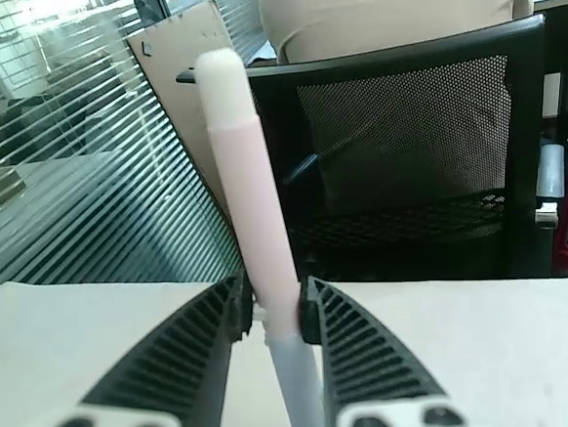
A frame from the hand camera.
In this picture, how far from the camera is the pale pink pen at column 242, row 177? In inches, please. Return JSON.

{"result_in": 4.5}

In this picture, how far from the camera is the spot at pixel column 157, row 277? In inches, please. Return JSON.

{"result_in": 40.8}

In this picture, how far from the camera is the spot at pixel column 270, row 400? In inches, please. Return JSON.

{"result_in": 16.1}

In this picture, how far from the camera is the spot at pixel column 52, row 100? In inches, please. Return JSON.

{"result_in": 32.3}

In this picture, how far from the camera is the spot at pixel column 457, row 317? In inches, please. Return JSON.

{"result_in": 16.3}

